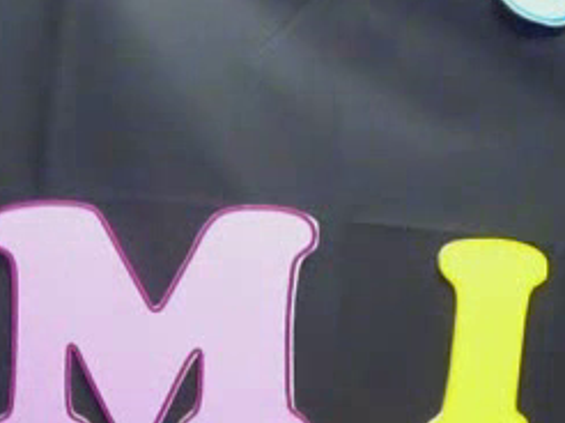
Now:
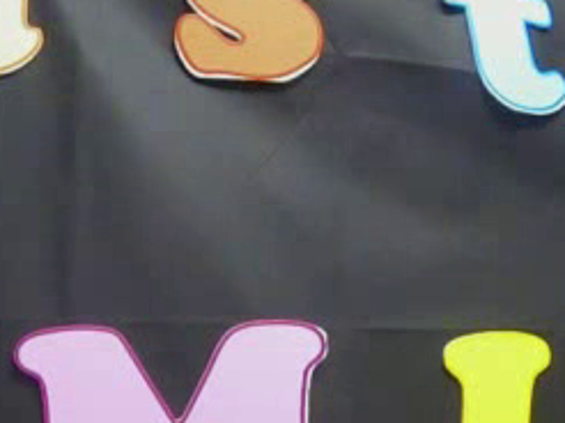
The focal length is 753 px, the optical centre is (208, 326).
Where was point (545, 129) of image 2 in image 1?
[554, 42]
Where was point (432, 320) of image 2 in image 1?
[429, 220]
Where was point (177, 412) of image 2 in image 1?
[155, 299]
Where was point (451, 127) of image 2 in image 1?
[458, 29]
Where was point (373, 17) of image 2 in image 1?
out of view
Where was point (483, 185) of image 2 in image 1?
[487, 89]
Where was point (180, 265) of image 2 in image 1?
[166, 144]
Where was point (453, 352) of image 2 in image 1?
[448, 256]
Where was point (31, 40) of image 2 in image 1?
out of view
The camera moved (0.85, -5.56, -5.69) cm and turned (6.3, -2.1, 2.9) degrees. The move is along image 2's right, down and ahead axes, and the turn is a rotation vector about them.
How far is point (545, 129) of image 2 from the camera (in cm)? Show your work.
Same point in image 1: (554, 42)
Lens distortion: too large to triangulate
Depth ≈ 112.6 cm
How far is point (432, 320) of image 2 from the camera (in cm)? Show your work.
Same point in image 1: (429, 220)
Lens distortion: too large to triangulate
Depth ≈ 99.3 cm
